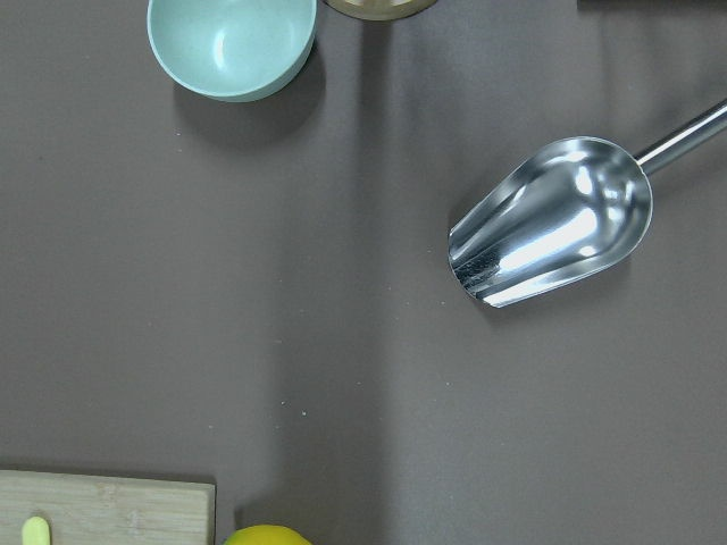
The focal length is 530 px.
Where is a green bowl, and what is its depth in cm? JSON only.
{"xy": [231, 50], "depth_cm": 45.1}
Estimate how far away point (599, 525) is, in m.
0.39
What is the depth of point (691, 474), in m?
0.39
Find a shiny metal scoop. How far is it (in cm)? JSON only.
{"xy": [569, 215], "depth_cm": 38.5}
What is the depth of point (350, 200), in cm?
43.6
